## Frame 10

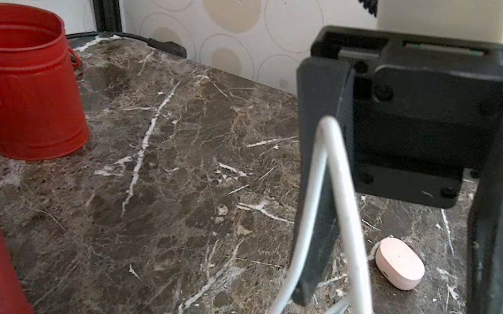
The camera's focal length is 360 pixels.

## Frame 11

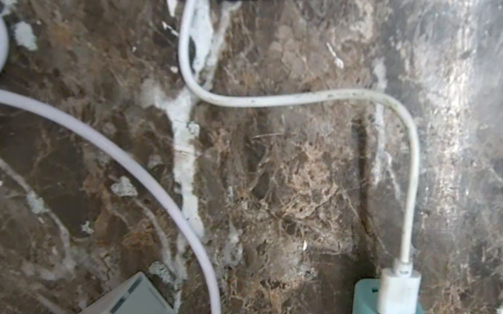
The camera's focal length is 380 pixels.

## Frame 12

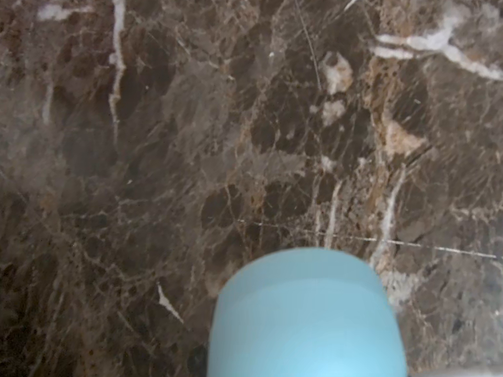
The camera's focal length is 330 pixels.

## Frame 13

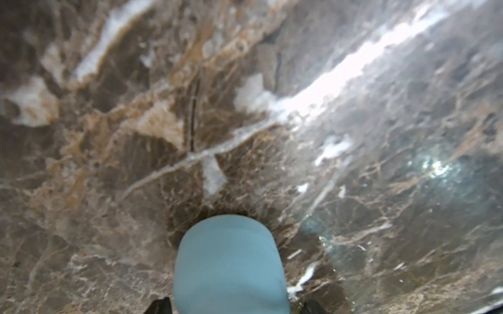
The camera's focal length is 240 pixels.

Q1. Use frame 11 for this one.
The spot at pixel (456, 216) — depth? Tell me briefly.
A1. I'd estimate 15.3 cm.

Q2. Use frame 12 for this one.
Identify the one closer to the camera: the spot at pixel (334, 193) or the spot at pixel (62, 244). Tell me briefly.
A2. That would be the spot at pixel (334, 193).

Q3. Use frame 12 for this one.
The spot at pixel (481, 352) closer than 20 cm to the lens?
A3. Yep

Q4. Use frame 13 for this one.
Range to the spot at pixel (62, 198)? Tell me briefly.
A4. 8.0 cm.

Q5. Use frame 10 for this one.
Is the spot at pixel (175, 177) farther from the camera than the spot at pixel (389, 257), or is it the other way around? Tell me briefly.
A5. The spot at pixel (175, 177) is the more distant one.

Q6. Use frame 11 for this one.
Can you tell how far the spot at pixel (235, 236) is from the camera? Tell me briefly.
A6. About 17.1 cm from the camera.

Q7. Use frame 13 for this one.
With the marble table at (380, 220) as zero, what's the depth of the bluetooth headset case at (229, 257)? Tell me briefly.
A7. About -2.7 cm.

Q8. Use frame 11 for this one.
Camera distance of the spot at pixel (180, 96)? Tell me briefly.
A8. Close to 16.1 cm.

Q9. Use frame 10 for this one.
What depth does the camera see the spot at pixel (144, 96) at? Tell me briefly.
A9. It's 59.0 cm away.

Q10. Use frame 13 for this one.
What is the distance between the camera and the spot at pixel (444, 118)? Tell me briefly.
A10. 8.5 cm.

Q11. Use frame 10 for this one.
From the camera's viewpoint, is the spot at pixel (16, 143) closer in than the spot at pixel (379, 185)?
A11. Nope

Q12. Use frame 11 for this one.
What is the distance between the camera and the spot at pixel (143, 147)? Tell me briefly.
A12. Looks like 16.8 cm.

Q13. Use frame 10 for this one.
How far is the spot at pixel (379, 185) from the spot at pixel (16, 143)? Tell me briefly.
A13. Around 40.9 cm, point to point.

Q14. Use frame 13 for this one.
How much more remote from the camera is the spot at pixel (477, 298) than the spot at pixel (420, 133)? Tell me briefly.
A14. It's 5.7 cm deeper.

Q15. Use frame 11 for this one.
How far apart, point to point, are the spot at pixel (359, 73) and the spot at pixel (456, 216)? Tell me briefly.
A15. It comes to 7.2 cm.

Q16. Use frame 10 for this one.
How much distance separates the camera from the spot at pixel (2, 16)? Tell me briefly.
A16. The spot at pixel (2, 16) sits about 46.4 cm away.

